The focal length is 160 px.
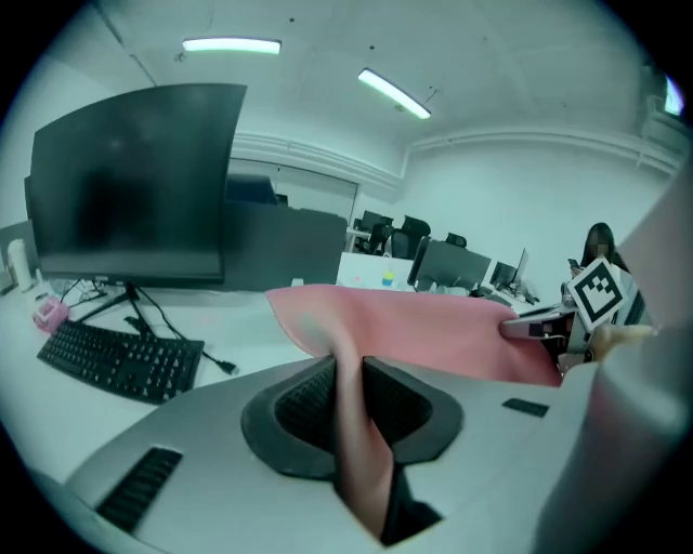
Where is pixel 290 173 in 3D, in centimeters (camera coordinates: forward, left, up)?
(284.3, 112.5, 203.7)

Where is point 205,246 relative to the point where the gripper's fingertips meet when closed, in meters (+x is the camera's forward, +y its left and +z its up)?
(0.130, 0.266, 0.108)

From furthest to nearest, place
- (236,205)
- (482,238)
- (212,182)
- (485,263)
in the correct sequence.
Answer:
(482,238) > (485,263) > (236,205) > (212,182)

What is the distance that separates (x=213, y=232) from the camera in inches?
9.38

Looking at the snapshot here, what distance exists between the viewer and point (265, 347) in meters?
0.287

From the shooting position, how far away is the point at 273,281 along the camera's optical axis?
1.463ft

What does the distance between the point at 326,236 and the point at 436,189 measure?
127.22 inches

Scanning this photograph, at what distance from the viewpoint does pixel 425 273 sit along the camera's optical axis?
69.3cm

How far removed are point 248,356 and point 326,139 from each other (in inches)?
141.16

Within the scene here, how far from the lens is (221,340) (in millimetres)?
266

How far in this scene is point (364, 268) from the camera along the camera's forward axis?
90.6 cm

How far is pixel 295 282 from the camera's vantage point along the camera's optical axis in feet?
1.544

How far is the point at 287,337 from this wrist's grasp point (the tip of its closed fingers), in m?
0.270

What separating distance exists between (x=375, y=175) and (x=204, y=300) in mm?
3519

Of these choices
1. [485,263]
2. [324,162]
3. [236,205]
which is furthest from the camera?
[324,162]

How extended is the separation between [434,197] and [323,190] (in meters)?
2.263

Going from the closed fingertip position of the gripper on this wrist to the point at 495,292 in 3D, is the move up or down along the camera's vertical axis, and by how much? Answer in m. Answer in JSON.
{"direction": "down", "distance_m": 0.087}

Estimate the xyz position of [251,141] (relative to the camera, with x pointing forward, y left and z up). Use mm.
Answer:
(1964, 1541, 2179)

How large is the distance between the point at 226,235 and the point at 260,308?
0.205m

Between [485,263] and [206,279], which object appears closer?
[206,279]

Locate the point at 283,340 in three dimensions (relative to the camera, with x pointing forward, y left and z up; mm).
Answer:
(317, 135, -135)

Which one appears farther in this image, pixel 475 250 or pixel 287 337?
pixel 475 250

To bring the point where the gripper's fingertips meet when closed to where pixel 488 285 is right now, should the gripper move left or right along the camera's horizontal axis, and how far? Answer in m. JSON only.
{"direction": "right", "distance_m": 1.310}

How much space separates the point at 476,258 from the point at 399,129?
375.7cm

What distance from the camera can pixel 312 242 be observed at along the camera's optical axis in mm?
445

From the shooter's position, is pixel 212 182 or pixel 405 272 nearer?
pixel 212 182

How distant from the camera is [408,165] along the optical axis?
3.215 metres
